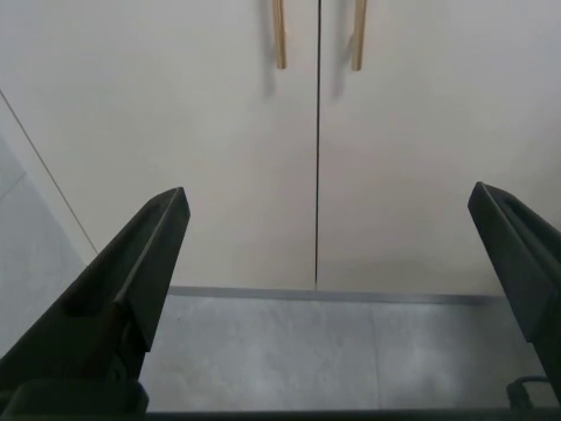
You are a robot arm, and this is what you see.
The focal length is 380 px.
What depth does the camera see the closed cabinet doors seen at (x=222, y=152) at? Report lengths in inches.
21.1

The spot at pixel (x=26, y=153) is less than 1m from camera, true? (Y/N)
Y

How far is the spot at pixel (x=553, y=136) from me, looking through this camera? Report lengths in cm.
47.2

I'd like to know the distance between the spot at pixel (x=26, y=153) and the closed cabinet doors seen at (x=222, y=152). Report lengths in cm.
28.8

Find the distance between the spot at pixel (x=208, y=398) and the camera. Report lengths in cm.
74.5

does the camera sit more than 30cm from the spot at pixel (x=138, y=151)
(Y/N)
Y

